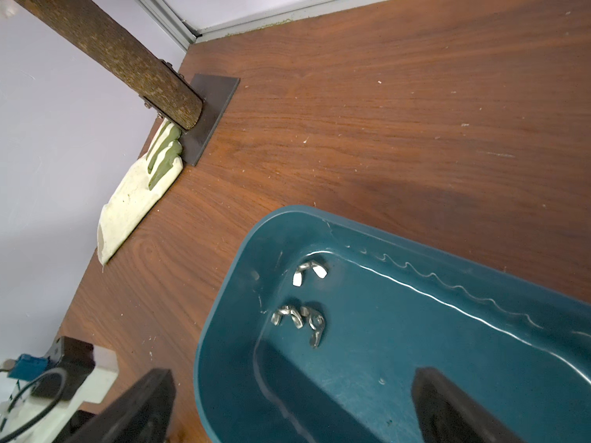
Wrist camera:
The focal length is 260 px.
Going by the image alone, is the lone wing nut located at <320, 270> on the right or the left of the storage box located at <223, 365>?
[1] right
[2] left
[1] right
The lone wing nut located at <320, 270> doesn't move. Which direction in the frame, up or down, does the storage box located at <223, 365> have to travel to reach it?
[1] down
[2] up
[2] up
